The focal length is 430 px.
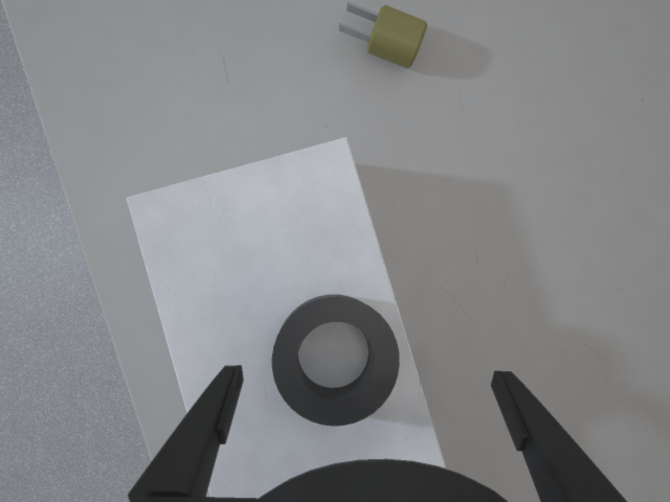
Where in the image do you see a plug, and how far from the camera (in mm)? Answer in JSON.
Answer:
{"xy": [389, 33], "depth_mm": 229}

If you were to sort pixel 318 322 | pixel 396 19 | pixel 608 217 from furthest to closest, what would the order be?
pixel 608 217, pixel 396 19, pixel 318 322

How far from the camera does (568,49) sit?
25.8 cm

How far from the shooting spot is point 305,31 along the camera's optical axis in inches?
9.77

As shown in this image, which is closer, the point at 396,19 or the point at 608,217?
the point at 396,19

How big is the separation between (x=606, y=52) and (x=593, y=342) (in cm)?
17.5

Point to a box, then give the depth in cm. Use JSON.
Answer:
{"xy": [243, 293], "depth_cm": 19.3}

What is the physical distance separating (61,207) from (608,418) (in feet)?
4.232

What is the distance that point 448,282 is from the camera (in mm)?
246

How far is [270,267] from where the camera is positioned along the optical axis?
0.194 meters

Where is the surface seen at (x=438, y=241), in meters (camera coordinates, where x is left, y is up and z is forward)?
(-0.060, 0.006, 0.247)

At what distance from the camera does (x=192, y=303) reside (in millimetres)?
191

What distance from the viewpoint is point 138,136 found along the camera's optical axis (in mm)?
239

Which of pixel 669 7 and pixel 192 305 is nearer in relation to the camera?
pixel 192 305

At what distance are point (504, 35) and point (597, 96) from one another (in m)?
0.068

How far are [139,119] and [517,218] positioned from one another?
0.736 feet

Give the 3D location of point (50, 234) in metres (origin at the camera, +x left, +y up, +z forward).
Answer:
(0.763, 0.044, 1.144)

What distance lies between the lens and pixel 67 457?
1118 mm

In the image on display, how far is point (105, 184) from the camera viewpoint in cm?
23.7
